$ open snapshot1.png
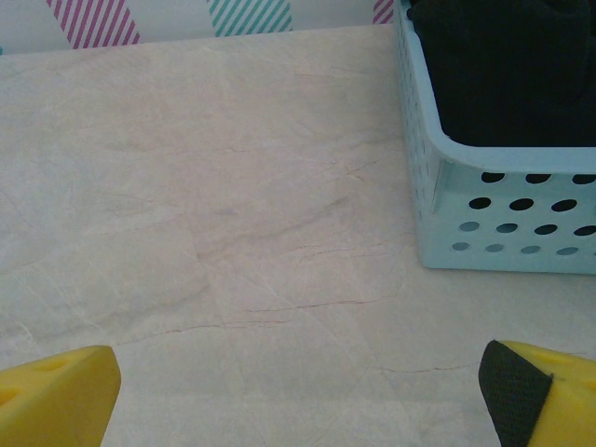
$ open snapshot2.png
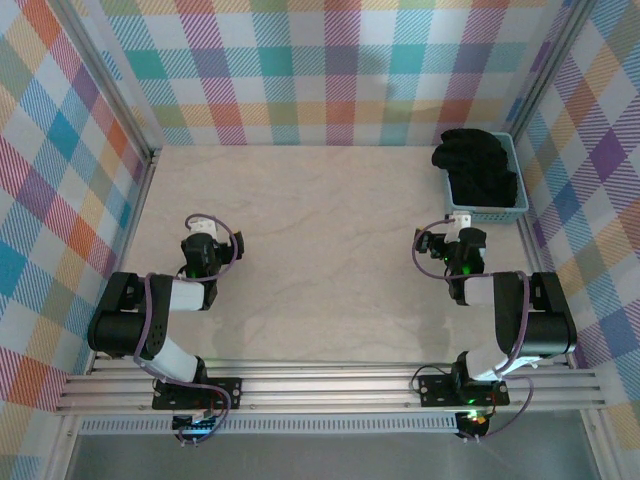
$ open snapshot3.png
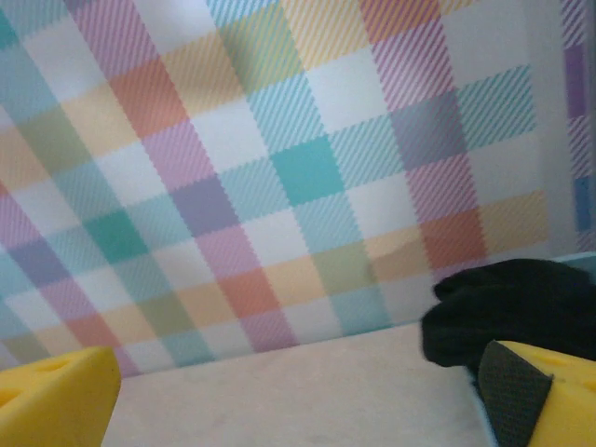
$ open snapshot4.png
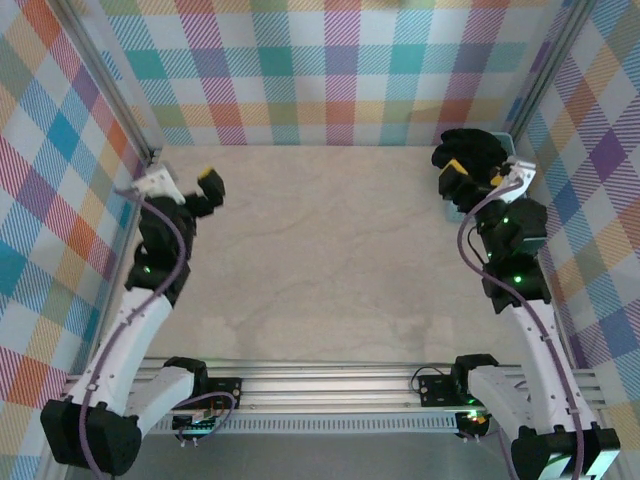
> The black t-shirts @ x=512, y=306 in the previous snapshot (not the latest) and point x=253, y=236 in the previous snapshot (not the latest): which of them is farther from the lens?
point x=253, y=236 in the previous snapshot (not the latest)
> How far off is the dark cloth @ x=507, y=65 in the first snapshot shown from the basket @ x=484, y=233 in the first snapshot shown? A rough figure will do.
7 cm
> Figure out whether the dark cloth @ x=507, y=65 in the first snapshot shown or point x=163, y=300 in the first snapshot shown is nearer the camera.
the dark cloth @ x=507, y=65 in the first snapshot shown
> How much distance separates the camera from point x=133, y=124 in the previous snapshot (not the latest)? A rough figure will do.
53 cm
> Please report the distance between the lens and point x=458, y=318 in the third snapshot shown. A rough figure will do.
43 cm
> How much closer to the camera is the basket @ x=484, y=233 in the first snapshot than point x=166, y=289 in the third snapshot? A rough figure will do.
51 cm
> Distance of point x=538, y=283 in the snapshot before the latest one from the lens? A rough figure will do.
45 cm
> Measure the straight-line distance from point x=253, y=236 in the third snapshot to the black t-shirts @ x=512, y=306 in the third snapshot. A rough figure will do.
37 cm
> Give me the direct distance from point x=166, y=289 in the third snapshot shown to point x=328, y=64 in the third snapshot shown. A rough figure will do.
47 cm
